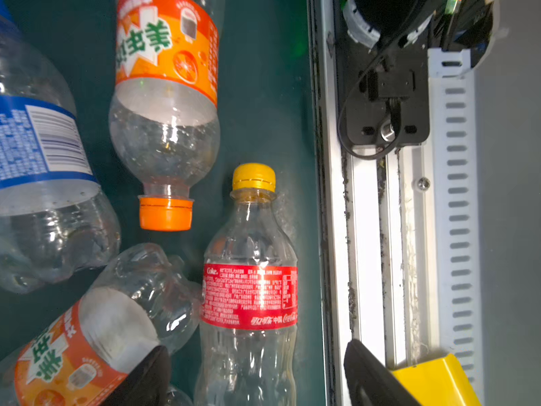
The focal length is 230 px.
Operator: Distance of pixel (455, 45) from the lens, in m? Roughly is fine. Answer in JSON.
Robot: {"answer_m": 0.20}
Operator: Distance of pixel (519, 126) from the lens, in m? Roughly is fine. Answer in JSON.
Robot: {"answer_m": 0.22}
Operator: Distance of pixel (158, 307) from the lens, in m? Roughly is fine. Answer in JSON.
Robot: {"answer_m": 0.11}
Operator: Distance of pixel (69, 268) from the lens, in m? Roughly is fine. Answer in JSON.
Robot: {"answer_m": 0.11}
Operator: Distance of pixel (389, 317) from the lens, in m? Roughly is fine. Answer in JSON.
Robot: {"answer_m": 0.19}
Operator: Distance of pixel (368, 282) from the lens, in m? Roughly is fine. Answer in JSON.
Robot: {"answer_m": 0.19}
